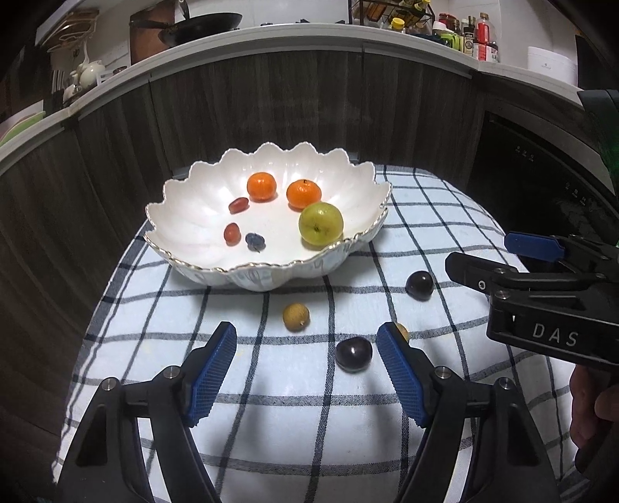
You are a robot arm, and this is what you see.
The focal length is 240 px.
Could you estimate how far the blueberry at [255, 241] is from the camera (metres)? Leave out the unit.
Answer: 0.253
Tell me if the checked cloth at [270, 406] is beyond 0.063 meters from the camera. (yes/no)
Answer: Yes
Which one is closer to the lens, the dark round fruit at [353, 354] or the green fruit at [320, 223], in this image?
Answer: dark round fruit
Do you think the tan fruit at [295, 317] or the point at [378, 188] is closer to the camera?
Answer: tan fruit at [295, 317]
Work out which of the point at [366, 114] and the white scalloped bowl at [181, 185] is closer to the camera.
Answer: white scalloped bowl at [181, 185]
